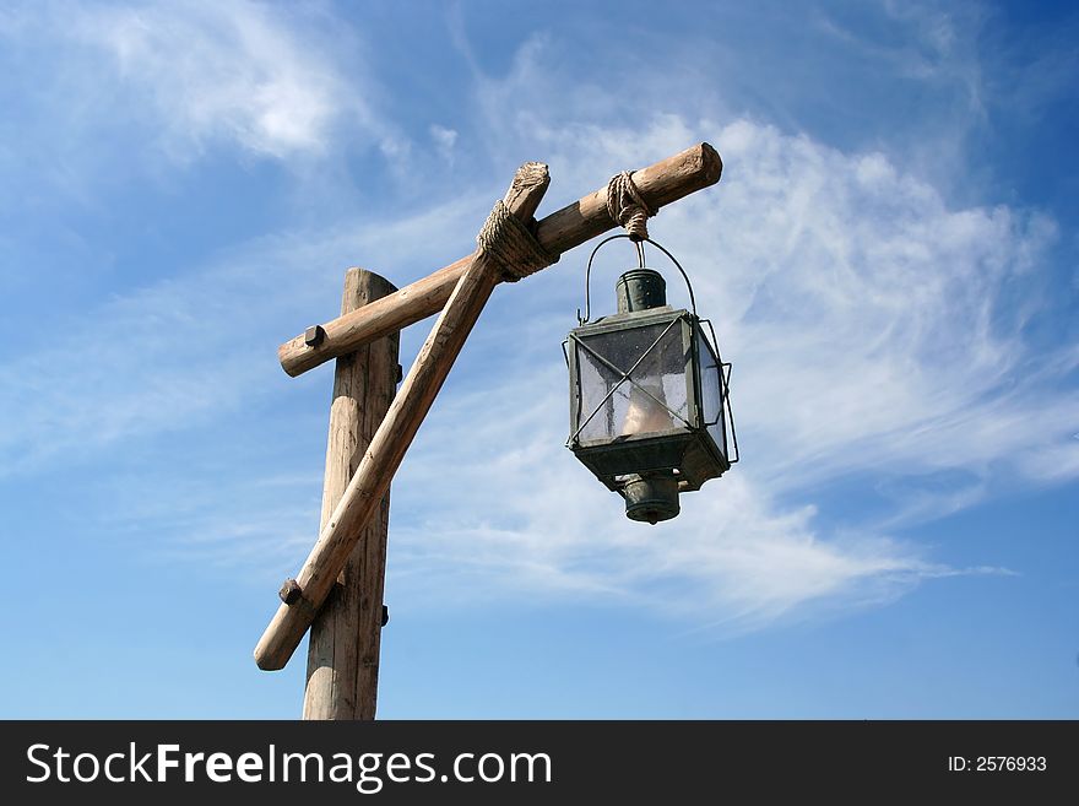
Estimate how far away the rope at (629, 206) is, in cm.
373.0
